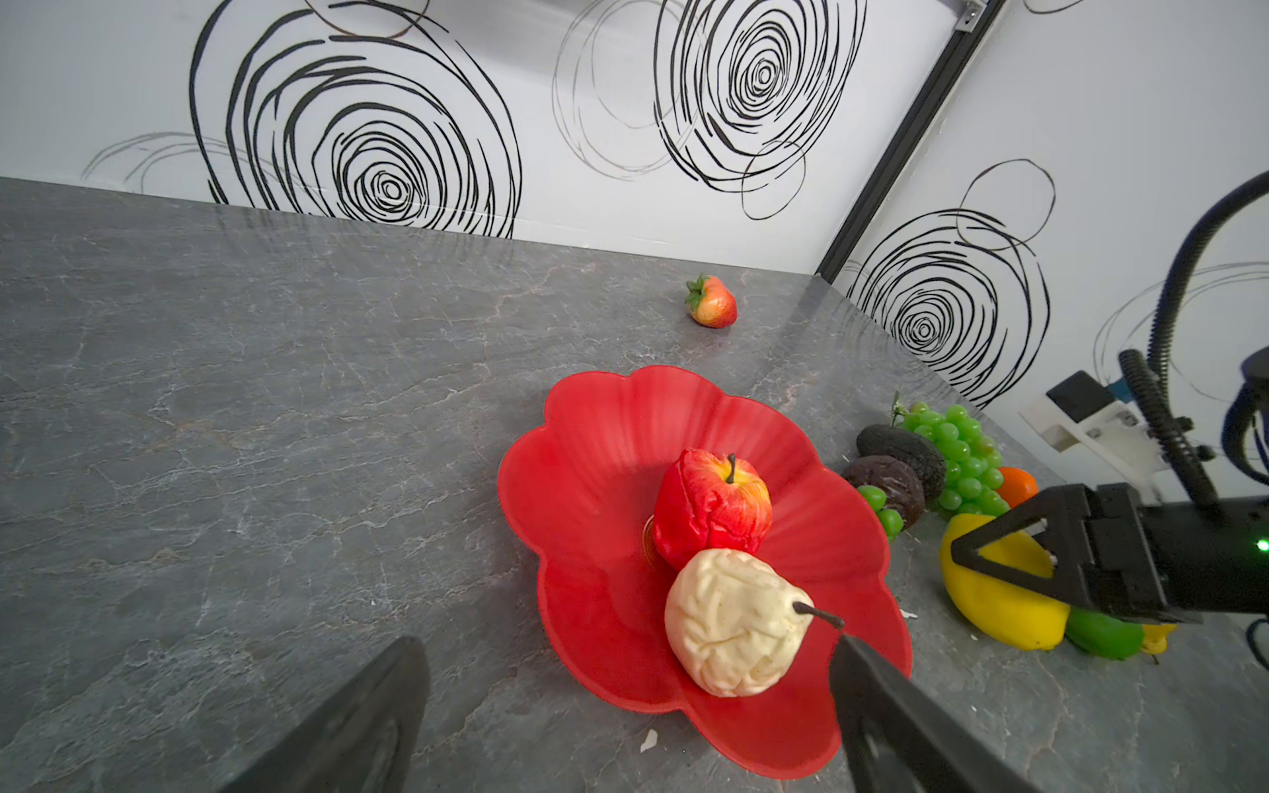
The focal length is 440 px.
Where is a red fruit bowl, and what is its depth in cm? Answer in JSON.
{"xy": [579, 477], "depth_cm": 30.4}
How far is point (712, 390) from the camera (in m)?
0.37
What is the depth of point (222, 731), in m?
0.18
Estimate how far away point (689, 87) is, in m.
0.58
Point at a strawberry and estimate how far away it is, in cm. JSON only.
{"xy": [711, 304], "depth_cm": 52.6}
